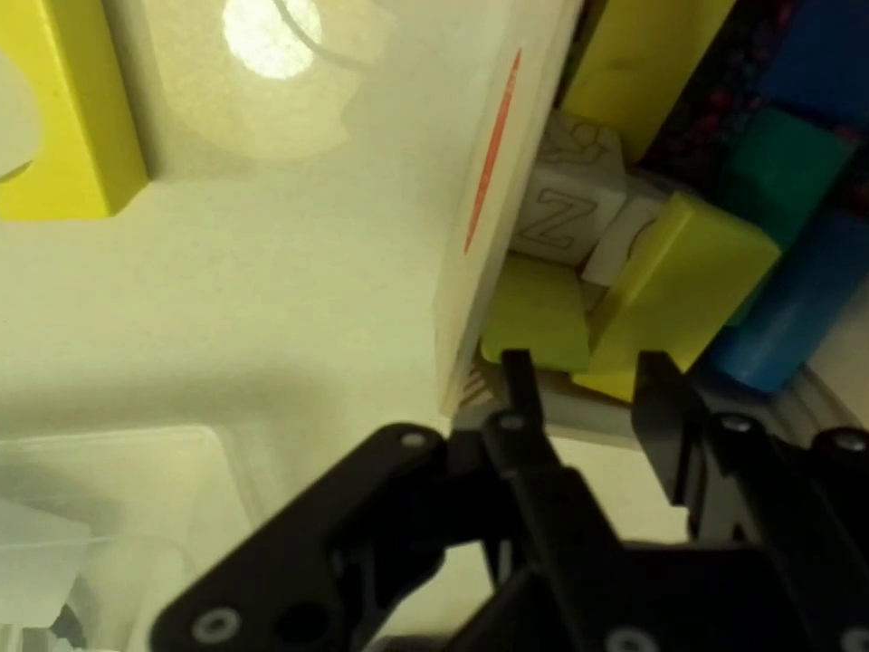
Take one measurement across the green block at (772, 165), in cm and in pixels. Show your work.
Actual span ≈ 2.7 cm
Opposite edges: (738, 141), (822, 199)
Span in the image = √((822 - 738)² + (199 - 141)²) = 102 px
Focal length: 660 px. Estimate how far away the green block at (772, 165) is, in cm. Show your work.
Depth = focal length · actual span / span in the image = 660 · 2.7 / 102 = 17.5 cm
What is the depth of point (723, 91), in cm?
18.5
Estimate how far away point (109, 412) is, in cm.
24.6
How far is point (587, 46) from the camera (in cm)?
16.9
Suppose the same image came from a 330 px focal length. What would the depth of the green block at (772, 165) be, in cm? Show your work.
Depth = focal length · actual span / span in the image = 330 · 2.7 / 102 = 8.7 cm
